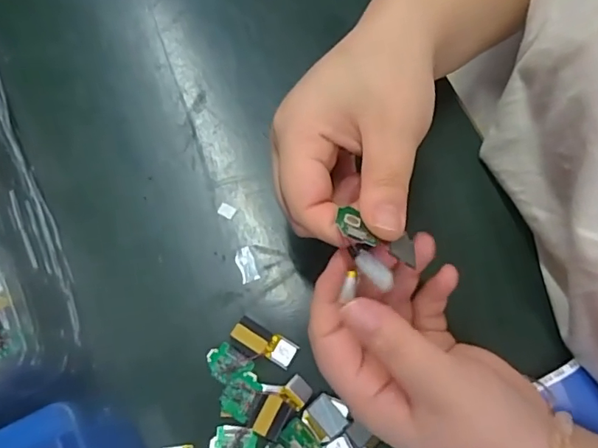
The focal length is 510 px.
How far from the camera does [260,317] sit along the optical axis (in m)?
0.302

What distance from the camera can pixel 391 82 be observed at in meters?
0.229

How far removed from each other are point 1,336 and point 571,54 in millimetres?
307

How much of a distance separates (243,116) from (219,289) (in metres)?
0.118

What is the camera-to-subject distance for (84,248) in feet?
1.025

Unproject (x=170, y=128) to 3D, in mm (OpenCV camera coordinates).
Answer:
(-85, -63, 338)

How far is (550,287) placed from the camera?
304mm

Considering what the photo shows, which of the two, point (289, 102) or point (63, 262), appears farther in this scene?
point (63, 262)

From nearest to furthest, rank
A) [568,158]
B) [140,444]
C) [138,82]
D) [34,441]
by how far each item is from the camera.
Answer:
[34,441]
[568,158]
[140,444]
[138,82]

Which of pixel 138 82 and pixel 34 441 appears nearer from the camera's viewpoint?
pixel 34 441

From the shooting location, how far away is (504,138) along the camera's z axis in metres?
0.302

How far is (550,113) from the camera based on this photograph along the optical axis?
0.856 feet

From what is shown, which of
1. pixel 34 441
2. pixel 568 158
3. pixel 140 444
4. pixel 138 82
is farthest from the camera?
pixel 138 82

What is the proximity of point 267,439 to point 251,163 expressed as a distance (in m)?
0.167

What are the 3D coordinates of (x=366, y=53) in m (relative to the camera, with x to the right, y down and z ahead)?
(0.031, -0.078, 0.234)

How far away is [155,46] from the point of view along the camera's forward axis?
0.357 meters

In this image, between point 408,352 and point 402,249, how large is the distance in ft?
0.140

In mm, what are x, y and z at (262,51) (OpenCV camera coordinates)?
(-25, -120, 354)

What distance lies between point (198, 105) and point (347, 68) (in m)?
0.144

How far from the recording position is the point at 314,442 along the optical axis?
281mm

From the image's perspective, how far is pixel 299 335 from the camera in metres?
0.298

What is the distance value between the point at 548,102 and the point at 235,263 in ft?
0.636

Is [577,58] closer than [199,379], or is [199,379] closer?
[577,58]
